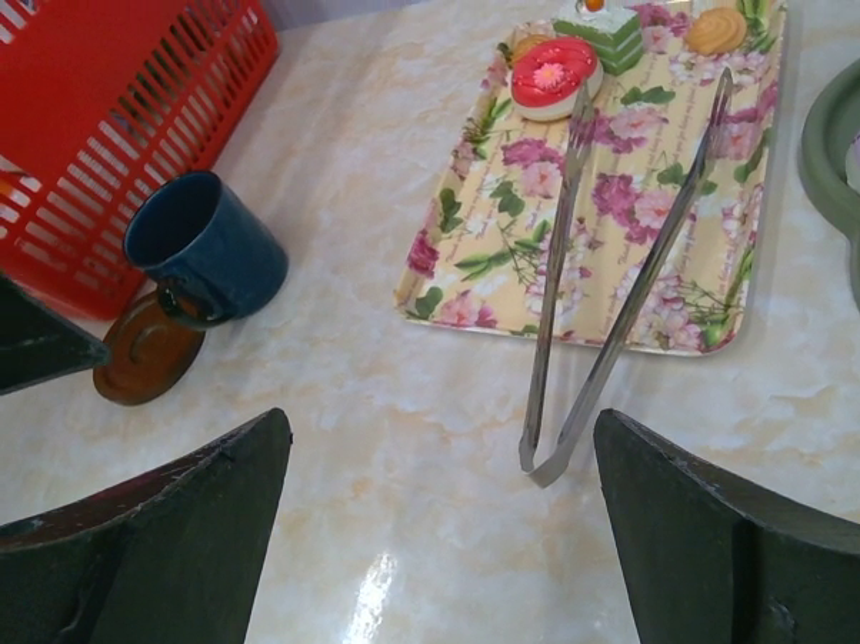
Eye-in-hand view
Q1. Which side, left or right, should the arm veer to deliberately nudge the round brown saucer at pixel (153, 349)?
A1. left

Q2. I want a half-size crop that excludes the part of the round brown saucer at pixel (153, 349). Which half do I discard, right or left?
A2. left

